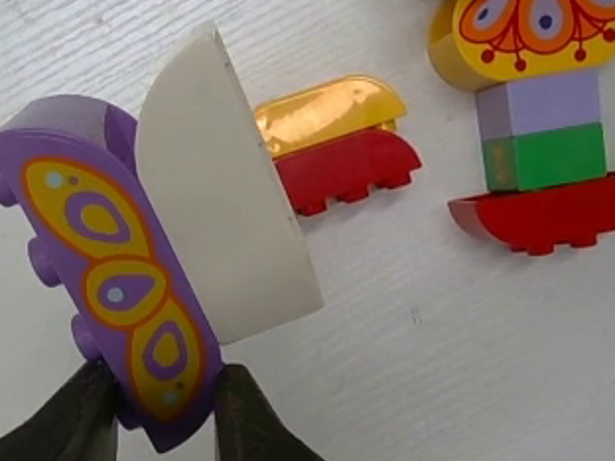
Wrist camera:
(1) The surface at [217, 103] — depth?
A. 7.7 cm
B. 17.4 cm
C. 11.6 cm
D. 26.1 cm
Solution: C. 11.6 cm
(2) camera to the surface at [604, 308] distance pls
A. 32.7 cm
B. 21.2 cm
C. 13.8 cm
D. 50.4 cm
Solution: A. 32.7 cm
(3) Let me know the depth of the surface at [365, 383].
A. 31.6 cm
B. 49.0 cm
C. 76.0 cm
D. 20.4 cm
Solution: A. 31.6 cm
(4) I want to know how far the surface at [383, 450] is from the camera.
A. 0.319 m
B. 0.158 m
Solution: A. 0.319 m
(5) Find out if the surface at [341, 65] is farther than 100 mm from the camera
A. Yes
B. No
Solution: A. Yes
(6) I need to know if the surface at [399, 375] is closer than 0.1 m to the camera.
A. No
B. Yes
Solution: A. No
